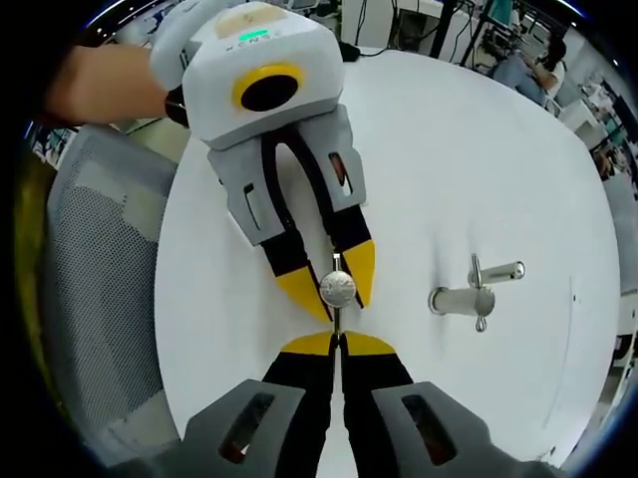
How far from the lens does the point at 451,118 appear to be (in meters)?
0.22

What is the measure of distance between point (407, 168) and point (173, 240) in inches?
10.23

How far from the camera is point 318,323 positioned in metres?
0.16

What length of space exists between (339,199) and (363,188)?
16 millimetres

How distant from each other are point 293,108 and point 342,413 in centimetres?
22.1

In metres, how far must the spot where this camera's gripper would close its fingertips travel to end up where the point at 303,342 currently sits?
0.04

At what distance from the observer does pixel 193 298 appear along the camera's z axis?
0.17 meters

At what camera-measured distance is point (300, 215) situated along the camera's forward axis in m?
0.19

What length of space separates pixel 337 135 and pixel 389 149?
0.12 m

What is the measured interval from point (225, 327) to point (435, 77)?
0.46 metres

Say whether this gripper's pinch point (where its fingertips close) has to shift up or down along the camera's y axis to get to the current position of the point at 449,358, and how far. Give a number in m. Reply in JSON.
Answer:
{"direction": "down", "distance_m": 0.046}

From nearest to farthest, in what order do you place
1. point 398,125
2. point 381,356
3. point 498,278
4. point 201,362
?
point 381,356 < point 498,278 < point 201,362 < point 398,125

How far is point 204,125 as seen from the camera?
62mm

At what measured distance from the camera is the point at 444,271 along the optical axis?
17.2cm

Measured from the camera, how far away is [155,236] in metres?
0.20

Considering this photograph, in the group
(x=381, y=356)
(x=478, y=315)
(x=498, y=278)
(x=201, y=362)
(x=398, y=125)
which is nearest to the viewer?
(x=381, y=356)

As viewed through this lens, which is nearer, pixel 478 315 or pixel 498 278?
pixel 478 315

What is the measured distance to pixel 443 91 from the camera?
23.9cm

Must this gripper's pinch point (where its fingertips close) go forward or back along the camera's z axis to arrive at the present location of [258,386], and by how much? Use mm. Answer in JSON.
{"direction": "back", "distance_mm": 71}

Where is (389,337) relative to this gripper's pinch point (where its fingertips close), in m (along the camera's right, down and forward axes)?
(0.044, 0.019, 0.034)

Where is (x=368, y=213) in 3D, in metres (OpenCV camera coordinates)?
(0.033, -0.025, 0.186)

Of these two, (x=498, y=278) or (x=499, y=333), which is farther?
(x=499, y=333)

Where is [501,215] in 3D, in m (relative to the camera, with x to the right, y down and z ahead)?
(0.197, -0.029, 0.186)

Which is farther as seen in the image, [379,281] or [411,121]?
[411,121]

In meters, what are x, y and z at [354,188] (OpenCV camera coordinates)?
(0.013, -0.030, 0.119)

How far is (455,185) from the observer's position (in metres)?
0.19

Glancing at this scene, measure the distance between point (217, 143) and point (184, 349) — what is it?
19.6 cm
